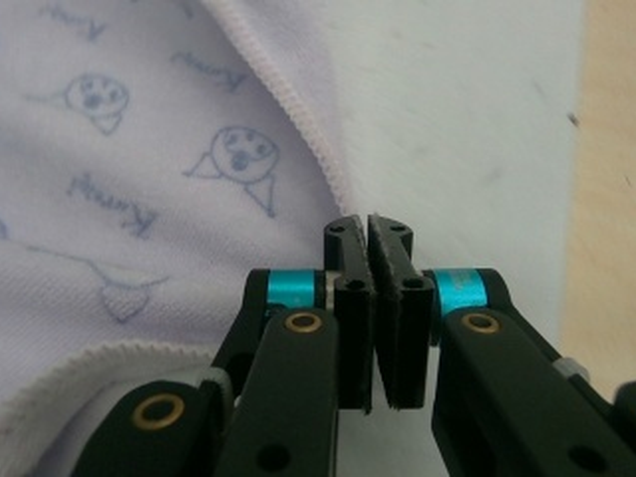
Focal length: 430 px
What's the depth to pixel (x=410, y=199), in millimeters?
126 mm
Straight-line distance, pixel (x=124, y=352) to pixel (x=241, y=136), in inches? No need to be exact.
3 in
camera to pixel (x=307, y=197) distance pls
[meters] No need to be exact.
0.12 m
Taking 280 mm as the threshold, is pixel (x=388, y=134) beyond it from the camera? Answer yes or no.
no
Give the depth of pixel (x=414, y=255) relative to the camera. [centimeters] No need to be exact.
11 cm
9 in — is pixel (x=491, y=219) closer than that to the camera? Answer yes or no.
yes
